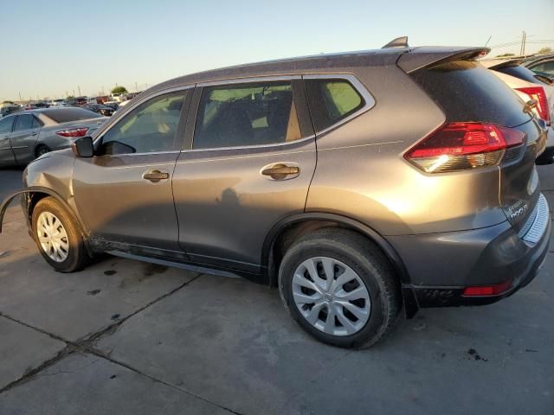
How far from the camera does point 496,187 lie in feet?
7.54

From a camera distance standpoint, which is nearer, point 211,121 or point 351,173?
point 351,173

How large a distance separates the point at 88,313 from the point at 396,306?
7.65 ft

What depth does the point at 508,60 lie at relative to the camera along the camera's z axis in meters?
5.73

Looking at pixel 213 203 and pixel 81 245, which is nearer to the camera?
pixel 213 203

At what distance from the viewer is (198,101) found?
128 inches

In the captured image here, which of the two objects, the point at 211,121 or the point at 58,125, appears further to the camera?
the point at 58,125

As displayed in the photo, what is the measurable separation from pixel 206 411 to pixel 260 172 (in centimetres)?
137

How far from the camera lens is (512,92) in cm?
291

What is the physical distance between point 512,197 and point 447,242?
0.45 metres

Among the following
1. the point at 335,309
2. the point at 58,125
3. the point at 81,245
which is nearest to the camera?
the point at 335,309

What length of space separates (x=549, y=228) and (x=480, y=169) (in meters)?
0.89

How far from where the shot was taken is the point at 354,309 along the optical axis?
2674 millimetres

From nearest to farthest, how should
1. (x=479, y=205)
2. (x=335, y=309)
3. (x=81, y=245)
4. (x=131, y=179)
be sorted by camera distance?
1. (x=479, y=205)
2. (x=335, y=309)
3. (x=131, y=179)
4. (x=81, y=245)

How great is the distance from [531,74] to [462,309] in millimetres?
4242

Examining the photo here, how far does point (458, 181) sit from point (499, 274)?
1.76 feet

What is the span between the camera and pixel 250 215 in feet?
9.52

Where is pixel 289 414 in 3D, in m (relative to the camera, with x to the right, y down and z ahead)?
(0.06, 1.05, 2.33)

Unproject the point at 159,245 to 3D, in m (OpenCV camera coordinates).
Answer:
(-0.90, 0.29, 3.52)

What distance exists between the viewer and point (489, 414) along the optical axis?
7.29 ft

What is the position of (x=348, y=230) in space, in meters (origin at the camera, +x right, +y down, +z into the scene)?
(0.41, 0.13, 2.66)

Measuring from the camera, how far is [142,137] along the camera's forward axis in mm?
3574

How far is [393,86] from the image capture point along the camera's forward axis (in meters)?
2.47
